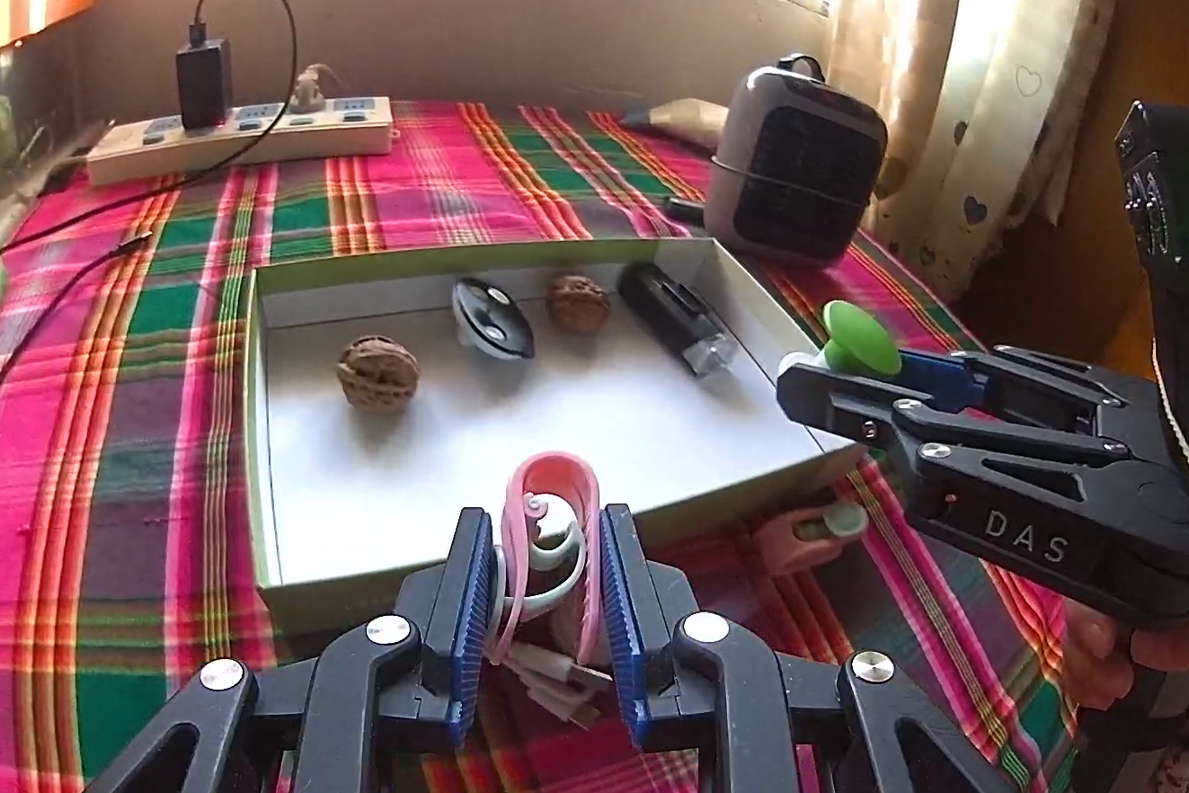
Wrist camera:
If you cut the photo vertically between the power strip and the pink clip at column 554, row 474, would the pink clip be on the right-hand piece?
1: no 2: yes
2
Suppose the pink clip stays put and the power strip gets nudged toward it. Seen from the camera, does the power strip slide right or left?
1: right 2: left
1
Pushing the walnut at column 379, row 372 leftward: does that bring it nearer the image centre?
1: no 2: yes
1
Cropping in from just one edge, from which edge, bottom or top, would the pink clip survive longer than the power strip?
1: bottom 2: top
2
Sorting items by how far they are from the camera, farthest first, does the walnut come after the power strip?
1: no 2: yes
2
